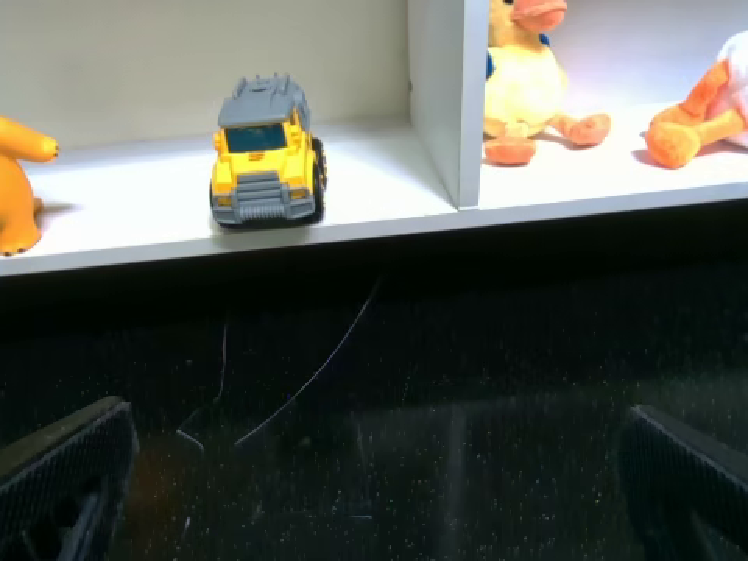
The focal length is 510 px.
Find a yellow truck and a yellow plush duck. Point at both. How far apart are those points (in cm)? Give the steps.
Yellow truck: pixel (270, 170), depth ~ 24.7 cm
Yellow plush duck: pixel (527, 78), depth ~ 33.3 cm
Gap across the image ~ 17.7 cm
Depth gap = 33.3 - 24.7 = 8.6 cm
Total distance = sqrt(gap across the image**2 + depth gap**2) = sqrt(17.7**2 + 8.6**2) = 19.7 cm
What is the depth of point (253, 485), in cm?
26.5
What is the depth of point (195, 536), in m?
0.24
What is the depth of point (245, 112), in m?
0.25
